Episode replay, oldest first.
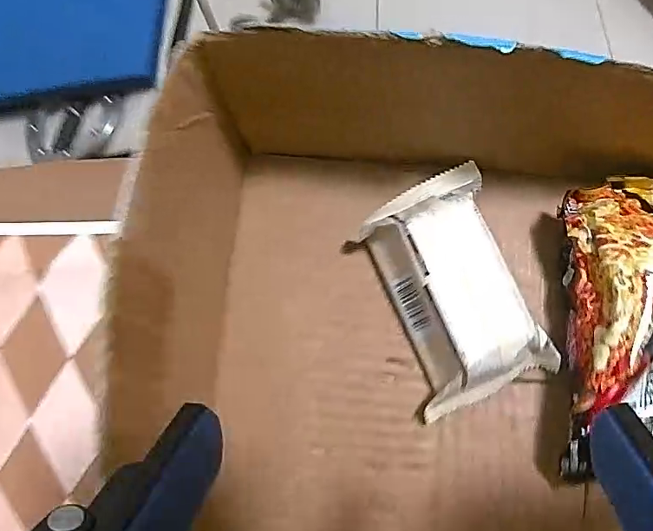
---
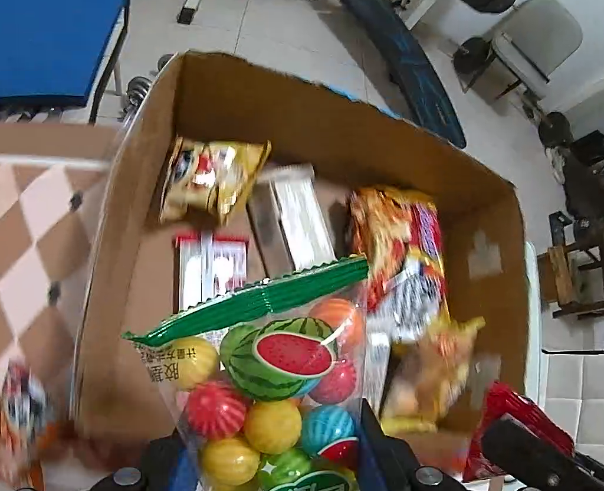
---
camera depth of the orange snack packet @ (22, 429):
17.2 centimetres.
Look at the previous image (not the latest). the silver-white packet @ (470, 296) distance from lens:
24.2 centimetres.
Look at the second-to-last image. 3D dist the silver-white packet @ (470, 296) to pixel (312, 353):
8.6 centimetres.
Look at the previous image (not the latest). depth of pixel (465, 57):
19.5 centimetres.
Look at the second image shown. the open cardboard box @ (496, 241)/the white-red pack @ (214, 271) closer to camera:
The white-red pack.
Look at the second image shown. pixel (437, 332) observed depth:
27.1 centimetres.
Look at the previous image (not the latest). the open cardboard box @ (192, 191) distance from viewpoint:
23.3 centimetres.
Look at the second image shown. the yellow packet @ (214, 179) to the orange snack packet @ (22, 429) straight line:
23.5 centimetres.
